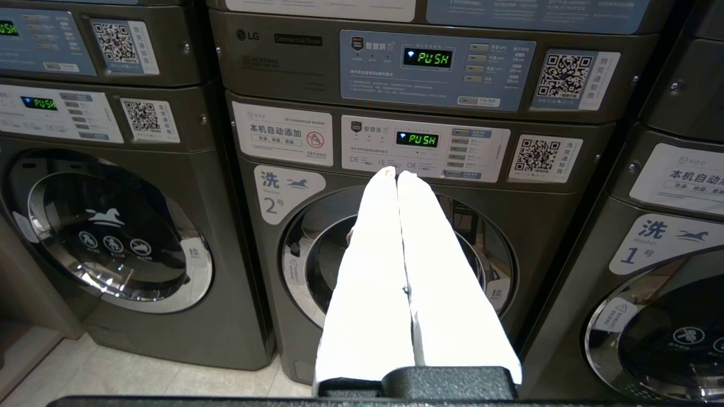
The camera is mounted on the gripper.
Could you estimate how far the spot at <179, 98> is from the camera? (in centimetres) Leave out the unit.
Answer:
68.2
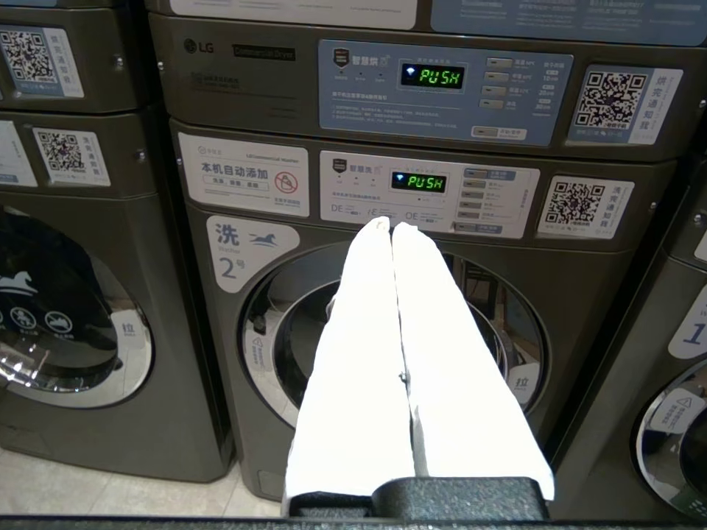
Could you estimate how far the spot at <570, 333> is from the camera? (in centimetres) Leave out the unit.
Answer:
76.3
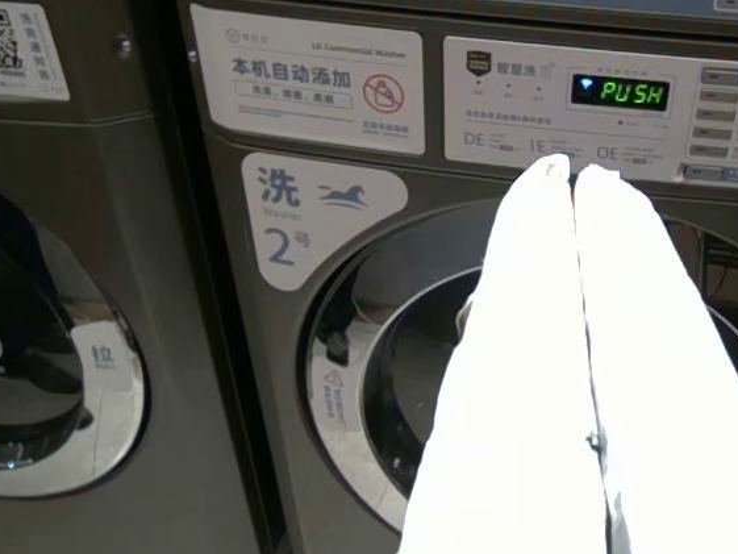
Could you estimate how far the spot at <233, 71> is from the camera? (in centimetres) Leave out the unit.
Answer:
70.2
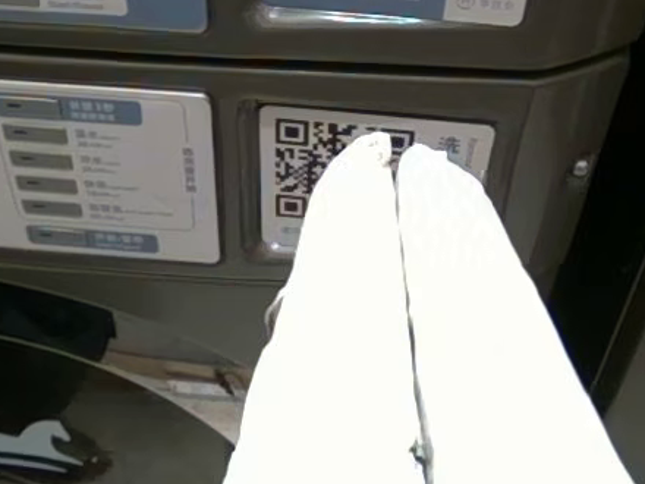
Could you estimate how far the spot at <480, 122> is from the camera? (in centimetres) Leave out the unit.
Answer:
40.1
